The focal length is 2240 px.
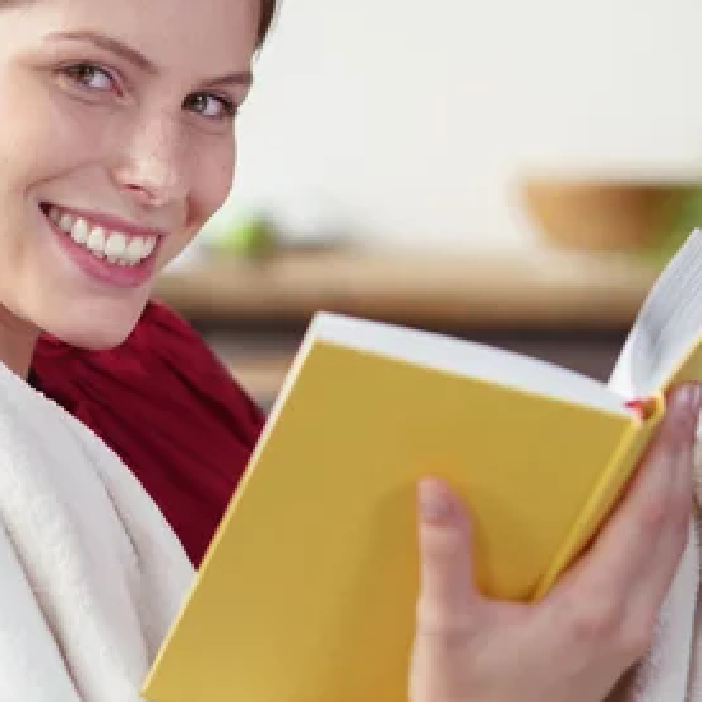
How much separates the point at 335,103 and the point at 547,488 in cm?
320

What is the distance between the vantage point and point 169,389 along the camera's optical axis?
139 cm

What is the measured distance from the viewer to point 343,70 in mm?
4025

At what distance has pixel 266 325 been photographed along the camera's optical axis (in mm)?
3209

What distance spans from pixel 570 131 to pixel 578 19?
0.20 metres

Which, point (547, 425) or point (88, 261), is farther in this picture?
point (88, 261)

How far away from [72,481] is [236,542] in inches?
5.8

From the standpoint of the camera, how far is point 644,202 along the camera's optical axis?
11.2ft

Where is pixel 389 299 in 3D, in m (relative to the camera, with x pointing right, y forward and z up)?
(0.05, 3.13, 0.07)

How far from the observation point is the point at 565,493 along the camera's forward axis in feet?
2.90

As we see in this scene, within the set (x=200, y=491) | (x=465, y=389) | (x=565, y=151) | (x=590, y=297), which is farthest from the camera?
(x=565, y=151)

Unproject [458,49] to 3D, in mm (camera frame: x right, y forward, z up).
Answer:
(189, 3987, 533)

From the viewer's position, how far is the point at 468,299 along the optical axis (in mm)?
3107

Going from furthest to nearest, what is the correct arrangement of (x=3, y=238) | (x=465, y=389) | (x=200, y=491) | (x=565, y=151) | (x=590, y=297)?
(x=565, y=151) > (x=590, y=297) > (x=200, y=491) > (x=3, y=238) > (x=465, y=389)

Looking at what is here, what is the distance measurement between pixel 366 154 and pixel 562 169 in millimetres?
358

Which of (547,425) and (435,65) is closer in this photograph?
(547,425)

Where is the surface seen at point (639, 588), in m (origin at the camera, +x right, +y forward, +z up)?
(0.12, 0.94, -0.10)

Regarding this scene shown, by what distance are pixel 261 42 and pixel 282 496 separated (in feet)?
1.29

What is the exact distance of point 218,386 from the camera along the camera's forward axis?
4.72 ft

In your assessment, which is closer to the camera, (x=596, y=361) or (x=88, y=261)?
(x=88, y=261)

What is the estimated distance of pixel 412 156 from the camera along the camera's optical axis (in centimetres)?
403

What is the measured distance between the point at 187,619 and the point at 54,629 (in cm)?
9

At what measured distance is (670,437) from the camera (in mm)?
924
